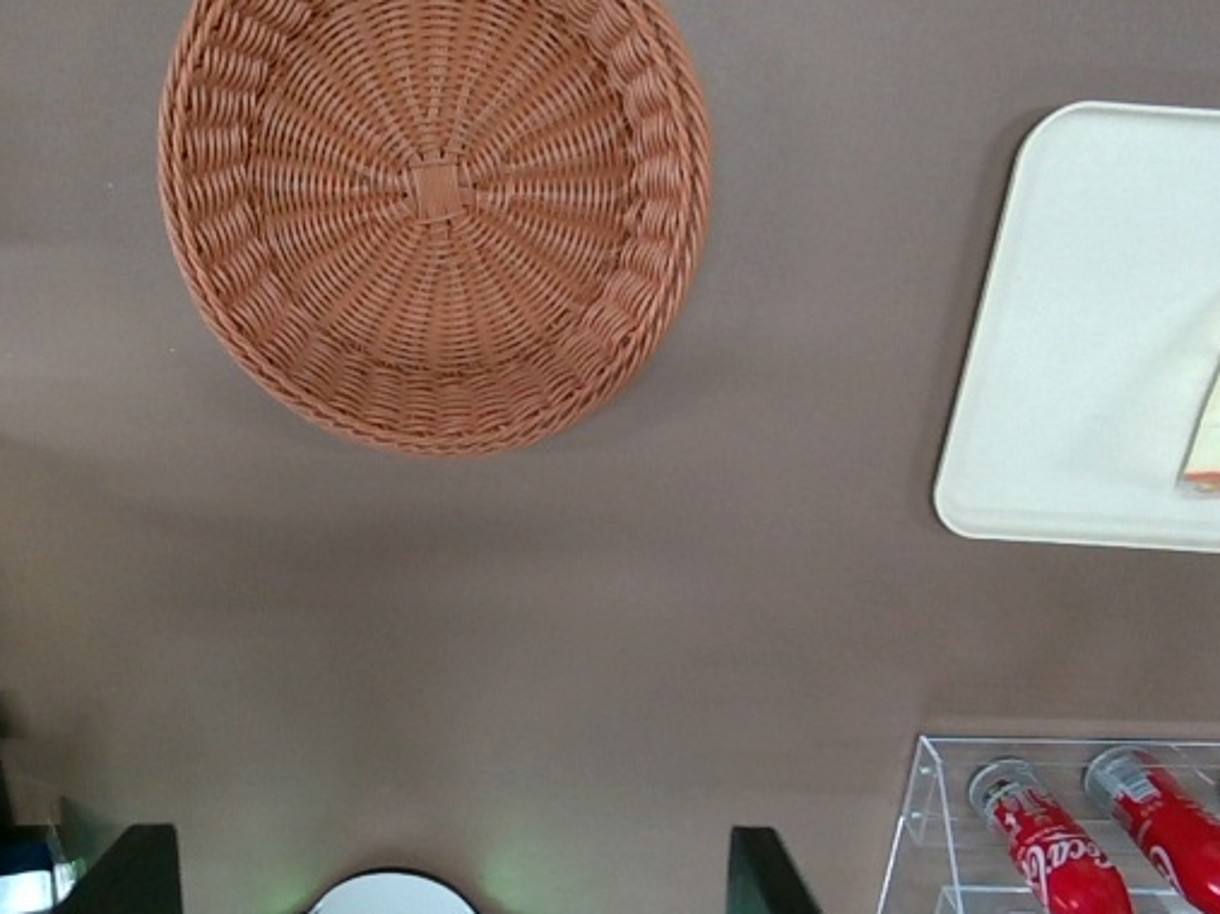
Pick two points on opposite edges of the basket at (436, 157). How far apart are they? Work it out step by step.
Physical size ~ 29.1 cm
Edge pixels: (164, 203), (708, 203)
Size in the image = 708 - 164 = 544 px
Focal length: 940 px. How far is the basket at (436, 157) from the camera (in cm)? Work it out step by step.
Distance = focal length * physical size / size in the image = 940 * 29.1 / 544 = 50.3 cm
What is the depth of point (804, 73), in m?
0.520
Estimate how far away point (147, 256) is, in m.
0.559
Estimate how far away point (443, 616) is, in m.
0.657
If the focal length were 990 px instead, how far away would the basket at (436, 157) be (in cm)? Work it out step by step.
Distance = focal length * physical size / size in the image = 990 * 29.1 / 544 = 53.0 cm
